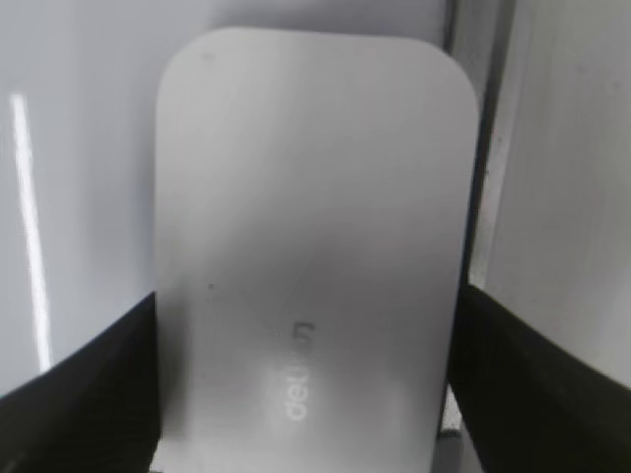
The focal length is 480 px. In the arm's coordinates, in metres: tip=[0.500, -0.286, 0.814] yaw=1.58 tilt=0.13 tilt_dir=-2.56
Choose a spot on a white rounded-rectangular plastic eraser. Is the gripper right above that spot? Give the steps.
White rounded-rectangular plastic eraser: at (314, 153)
Where the gripper would land: (313, 319)
Error right in the image ≈ 0.000 m
Error up in the image ≈ 0.045 m
Image right, in the arm's axes = (cos(yaw), sin(yaw)) = (cos(1.58), sin(1.58)) = (-0.009, 1.000)
Image up, in the arm's axes = (-sin(yaw), cos(yaw)) = (-1.000, -0.009)
Move = error right × image right + error up × image up = 0.000 × (-0.009, 1.000) + 0.045 × (-1.000, -0.009) = (-0.045, 0.000) m
Target = tip + move = (0.500, -0.286) + (-0.045, 0.000) = (0.455, -0.286) m
Distance to move = √((-0.045)² + 0.000²) = 0.045 m
Lined up (within 0.02 m)? 0.045 ≥ 0.02, so no
